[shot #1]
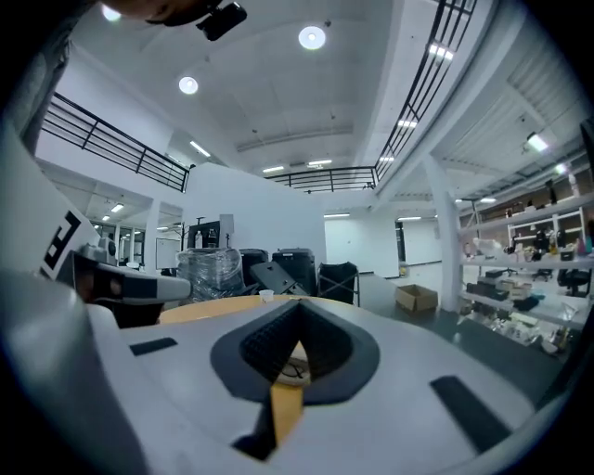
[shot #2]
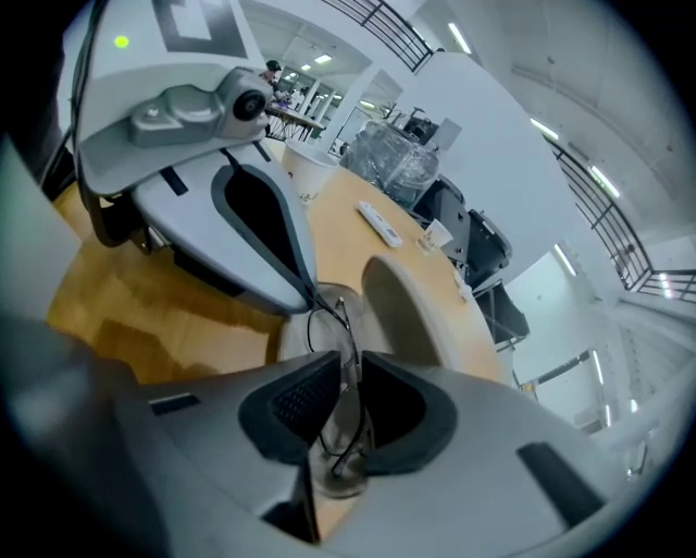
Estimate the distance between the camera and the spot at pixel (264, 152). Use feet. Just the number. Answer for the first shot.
18.3
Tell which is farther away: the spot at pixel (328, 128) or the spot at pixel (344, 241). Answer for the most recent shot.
spot at pixel (328, 128)
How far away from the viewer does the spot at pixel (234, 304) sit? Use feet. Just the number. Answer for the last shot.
0.4
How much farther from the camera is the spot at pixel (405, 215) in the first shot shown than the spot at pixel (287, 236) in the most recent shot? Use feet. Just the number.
13.6
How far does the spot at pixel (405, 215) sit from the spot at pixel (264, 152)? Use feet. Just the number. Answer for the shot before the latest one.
20.2
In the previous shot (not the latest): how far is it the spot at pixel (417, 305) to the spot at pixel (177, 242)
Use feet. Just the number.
18.2
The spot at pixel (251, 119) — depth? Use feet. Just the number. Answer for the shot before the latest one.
12.8
